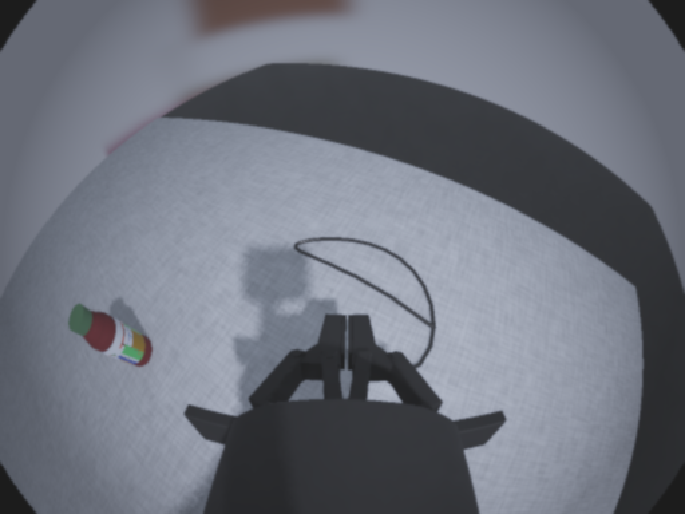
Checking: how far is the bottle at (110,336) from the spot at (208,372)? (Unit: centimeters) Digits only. 11.6
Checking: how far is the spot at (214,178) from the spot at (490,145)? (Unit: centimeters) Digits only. 274.3
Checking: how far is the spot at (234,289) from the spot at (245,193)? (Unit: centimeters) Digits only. 17.4
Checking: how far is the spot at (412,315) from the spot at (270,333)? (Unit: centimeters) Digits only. 15.4
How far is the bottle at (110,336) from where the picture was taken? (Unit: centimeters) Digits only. 16.4
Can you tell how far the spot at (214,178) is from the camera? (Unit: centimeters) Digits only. 40.2
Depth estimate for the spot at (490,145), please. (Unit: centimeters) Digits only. 215.3
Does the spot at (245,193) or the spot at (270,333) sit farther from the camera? spot at (245,193)
